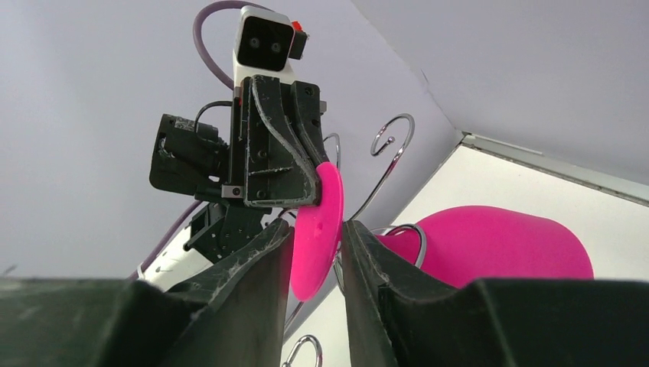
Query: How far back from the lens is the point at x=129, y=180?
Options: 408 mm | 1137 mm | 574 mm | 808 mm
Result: 574 mm
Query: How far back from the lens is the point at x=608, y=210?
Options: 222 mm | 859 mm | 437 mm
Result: 437 mm
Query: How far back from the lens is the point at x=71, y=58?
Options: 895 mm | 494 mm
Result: 494 mm
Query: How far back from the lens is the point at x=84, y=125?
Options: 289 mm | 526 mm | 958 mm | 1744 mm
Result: 526 mm
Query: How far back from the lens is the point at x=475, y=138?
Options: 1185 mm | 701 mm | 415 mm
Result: 701 mm
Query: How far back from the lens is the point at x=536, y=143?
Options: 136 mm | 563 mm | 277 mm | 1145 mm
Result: 563 mm
